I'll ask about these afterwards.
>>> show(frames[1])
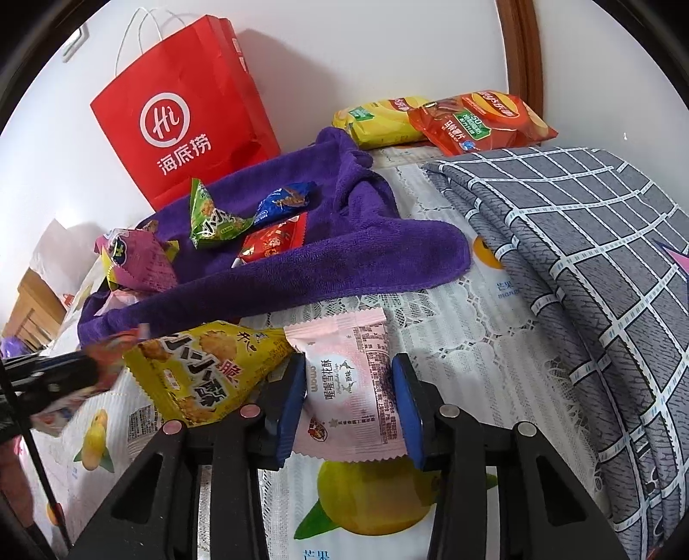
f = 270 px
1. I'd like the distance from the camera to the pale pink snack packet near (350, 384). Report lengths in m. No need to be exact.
The distance between the lens and the pale pink snack packet near (350, 384) is 0.11 m.
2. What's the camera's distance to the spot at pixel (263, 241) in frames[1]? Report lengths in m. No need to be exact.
The distance between the camera and the spot at pixel (263, 241) in frames[1] comes out to 0.17 m.
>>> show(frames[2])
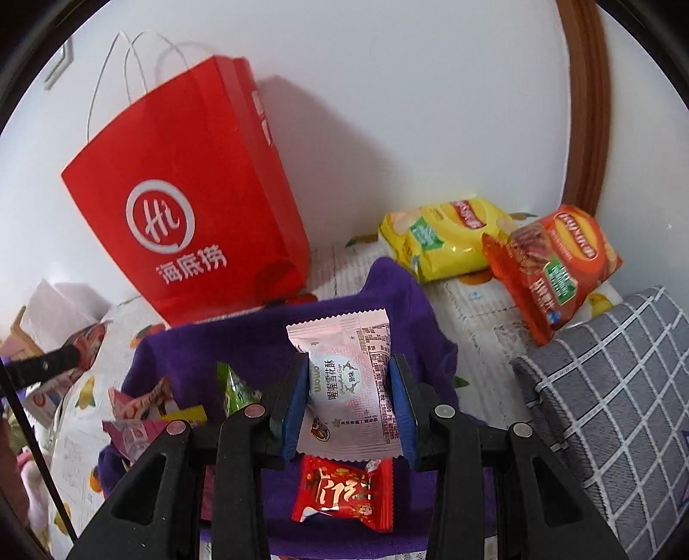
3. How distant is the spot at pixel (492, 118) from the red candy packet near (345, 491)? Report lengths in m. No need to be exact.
The Euclidean distance from the red candy packet near (345, 491) to the spot at pixel (492, 118) measures 0.44 m.
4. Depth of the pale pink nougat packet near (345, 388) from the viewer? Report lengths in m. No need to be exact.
The range from the camera to the pale pink nougat packet near (345, 388) is 0.11 m.
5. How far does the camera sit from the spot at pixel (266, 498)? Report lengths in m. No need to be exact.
The estimated depth of the spot at pixel (266, 498) from the camera is 0.15 m.
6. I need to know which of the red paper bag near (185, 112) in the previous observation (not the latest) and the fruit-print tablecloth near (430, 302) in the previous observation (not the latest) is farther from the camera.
Measured from the camera, the farther of the red paper bag near (185, 112) in the previous observation (not the latest) and the fruit-print tablecloth near (430, 302) in the previous observation (not the latest) is the red paper bag.
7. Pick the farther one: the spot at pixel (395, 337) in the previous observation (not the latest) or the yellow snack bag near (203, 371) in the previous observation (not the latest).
Measured from the camera, the farther of the spot at pixel (395, 337) in the previous observation (not the latest) and the yellow snack bag near (203, 371) in the previous observation (not the latest) is the spot at pixel (395, 337) in the previous observation (not the latest).
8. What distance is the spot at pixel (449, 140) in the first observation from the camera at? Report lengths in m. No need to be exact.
The spot at pixel (449, 140) in the first observation has a depth from the camera of 0.23 m.
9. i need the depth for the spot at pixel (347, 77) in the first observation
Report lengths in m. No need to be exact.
Looking through the camera, the spot at pixel (347, 77) in the first observation is about 0.33 m away.
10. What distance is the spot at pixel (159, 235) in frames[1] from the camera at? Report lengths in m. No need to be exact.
The depth of the spot at pixel (159, 235) in frames[1] is 0.30 m.
